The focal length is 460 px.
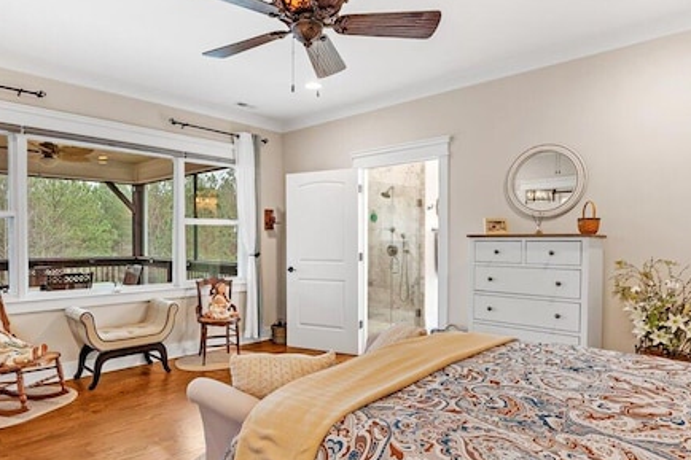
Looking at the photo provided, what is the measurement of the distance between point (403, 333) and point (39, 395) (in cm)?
295

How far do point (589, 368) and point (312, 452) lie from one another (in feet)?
3.92

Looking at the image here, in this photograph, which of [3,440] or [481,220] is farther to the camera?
[481,220]

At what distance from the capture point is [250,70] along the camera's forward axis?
3962 mm

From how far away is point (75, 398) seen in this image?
3.22 metres

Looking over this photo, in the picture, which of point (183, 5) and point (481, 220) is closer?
point (183, 5)

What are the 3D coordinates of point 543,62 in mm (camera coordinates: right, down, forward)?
(1547, -1312, 3864)

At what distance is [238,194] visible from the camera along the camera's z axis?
5.14 m

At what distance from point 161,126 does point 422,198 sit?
3212 mm

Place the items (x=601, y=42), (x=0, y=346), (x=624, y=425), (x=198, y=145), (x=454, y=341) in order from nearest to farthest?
(x=624, y=425) < (x=454, y=341) < (x=0, y=346) < (x=601, y=42) < (x=198, y=145)

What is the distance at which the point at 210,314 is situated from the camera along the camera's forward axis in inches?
175

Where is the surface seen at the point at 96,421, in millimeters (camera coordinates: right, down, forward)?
(-1673, 1284, 2842)

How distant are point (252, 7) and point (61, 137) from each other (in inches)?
103

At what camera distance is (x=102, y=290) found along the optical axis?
4.06 meters

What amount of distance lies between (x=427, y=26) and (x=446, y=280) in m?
2.53

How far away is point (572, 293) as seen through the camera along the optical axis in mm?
3295

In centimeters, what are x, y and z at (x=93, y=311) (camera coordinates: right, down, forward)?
(-233, 75, 395)

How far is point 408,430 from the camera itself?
1.11 meters

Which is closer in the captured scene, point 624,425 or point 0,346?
point 624,425

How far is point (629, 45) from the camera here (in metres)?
3.52

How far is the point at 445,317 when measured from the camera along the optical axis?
4.34 meters

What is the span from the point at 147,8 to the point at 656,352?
12.6ft

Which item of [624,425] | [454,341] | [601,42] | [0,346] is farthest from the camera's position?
[601,42]
